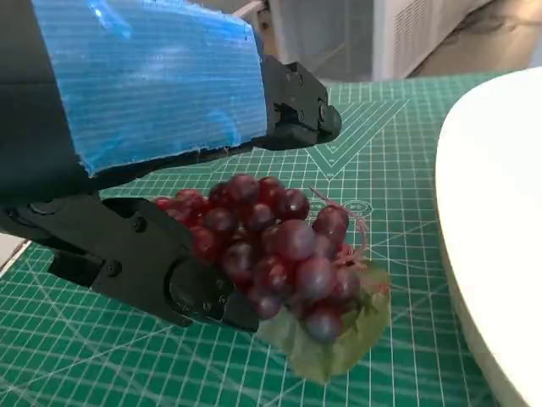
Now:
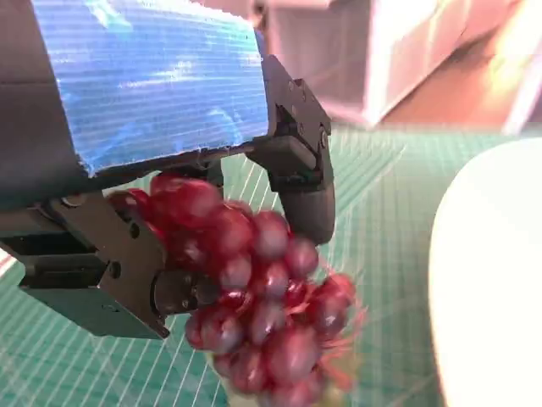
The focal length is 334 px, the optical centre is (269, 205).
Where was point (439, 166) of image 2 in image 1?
[444, 111]
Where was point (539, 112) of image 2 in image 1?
out of view
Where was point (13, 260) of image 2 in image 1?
hidden
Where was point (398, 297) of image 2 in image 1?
[406, 228]
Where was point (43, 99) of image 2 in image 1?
on the gripper
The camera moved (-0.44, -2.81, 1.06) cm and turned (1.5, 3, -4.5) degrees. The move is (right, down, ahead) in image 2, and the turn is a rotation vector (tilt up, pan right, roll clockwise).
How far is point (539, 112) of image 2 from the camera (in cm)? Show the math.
Match in image 1: out of view, so can't triangulate
Estimated depth ≈ 110.3 cm
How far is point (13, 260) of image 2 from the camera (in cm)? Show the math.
Match in image 1: hidden, so can't triangulate
Estimated depth ≈ 24.4 cm
